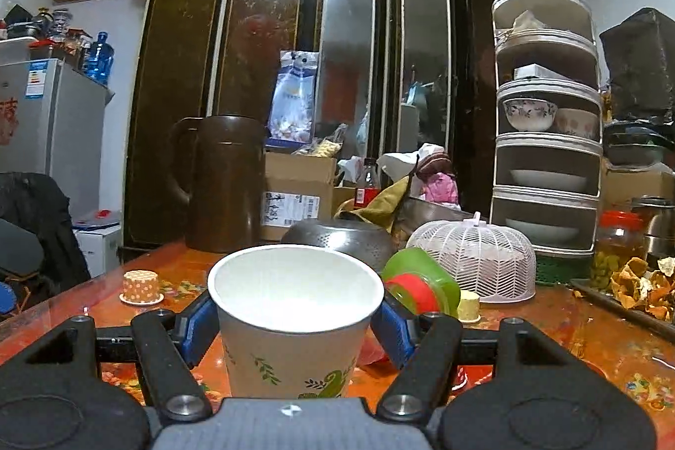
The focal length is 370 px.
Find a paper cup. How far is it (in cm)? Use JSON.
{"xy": [296, 308], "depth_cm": 14.7}
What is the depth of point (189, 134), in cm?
67.8
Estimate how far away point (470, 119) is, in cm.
125.5
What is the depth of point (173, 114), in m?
1.24
